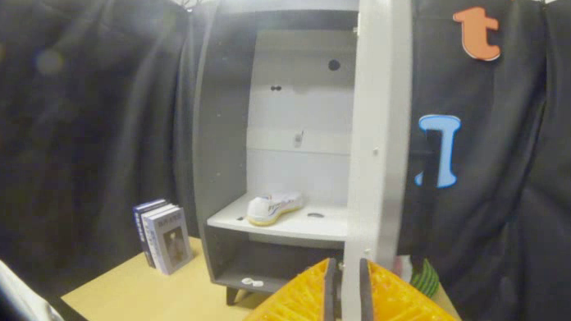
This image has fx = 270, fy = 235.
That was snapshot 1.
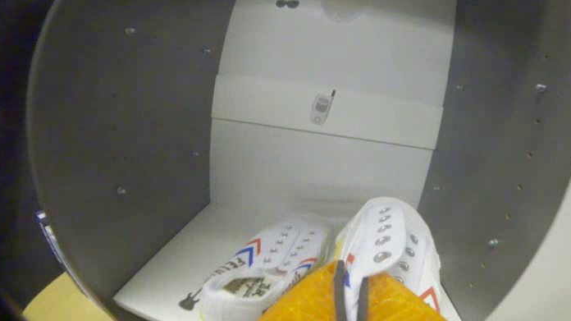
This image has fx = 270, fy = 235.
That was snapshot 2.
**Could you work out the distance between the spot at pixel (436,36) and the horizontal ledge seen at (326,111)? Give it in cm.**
20.8 cm

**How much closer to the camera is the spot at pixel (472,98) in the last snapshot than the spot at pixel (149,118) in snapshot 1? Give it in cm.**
80.6 cm

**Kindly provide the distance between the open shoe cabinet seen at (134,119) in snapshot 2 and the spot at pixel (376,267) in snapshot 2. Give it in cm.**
24.4 cm

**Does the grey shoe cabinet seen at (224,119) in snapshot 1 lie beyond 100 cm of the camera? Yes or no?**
No

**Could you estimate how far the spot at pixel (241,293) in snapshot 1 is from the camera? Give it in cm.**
74.7 cm

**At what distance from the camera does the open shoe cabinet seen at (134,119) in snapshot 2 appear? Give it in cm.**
22.7 cm

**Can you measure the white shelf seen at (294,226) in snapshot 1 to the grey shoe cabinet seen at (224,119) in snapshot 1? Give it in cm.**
34.7 cm

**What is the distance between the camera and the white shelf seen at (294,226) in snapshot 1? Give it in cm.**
60.2 cm

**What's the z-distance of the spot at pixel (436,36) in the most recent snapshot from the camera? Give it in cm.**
30.5 cm

